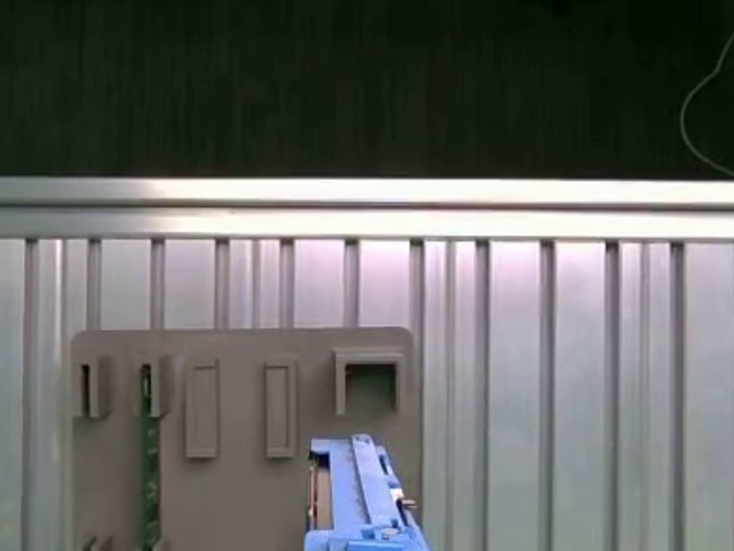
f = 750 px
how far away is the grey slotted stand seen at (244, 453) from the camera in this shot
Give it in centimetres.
43.8 centimetres
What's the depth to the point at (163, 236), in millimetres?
451 millimetres
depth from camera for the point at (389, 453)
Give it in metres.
0.444 metres
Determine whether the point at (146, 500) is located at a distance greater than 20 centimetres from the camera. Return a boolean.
true
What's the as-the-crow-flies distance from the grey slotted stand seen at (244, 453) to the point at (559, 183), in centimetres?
25.1 centimetres
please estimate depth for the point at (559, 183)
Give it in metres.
0.464 metres
